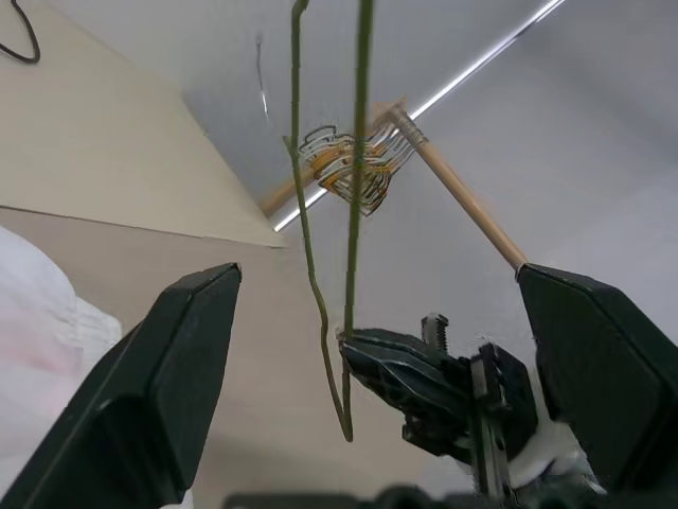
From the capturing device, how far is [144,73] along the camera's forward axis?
73.2 centimetres

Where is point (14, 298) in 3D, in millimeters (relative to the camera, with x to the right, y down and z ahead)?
(-164, 21, 207)

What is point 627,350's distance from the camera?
6.7 cm

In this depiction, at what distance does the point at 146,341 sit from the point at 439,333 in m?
0.197

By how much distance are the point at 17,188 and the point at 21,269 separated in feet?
0.328

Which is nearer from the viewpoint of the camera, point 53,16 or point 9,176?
point 9,176

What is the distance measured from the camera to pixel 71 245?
293mm

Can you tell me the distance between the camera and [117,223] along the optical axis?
0.363 meters

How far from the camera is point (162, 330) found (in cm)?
6.8

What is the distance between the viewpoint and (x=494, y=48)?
1.332 metres

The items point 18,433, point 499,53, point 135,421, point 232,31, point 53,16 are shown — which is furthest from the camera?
point 499,53

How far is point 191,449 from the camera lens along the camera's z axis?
7.3 centimetres

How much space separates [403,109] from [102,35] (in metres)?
0.497

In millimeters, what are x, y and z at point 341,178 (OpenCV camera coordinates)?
(3, -128, 687)

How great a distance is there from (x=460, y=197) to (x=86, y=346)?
24.29 inches

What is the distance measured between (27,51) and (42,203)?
25.4 centimetres

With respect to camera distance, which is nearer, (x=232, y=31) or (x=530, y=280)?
(x=530, y=280)

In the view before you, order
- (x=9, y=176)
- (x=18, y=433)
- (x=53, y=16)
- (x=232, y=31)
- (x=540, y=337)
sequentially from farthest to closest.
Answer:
1. (x=232, y=31)
2. (x=53, y=16)
3. (x=9, y=176)
4. (x=18, y=433)
5. (x=540, y=337)

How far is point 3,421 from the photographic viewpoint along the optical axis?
0.550ft

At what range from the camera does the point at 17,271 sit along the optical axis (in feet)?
0.725

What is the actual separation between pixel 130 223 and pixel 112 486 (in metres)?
0.366

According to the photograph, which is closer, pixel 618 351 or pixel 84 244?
pixel 618 351

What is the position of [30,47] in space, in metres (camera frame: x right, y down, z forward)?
(-0.337, -0.229, 0.447)
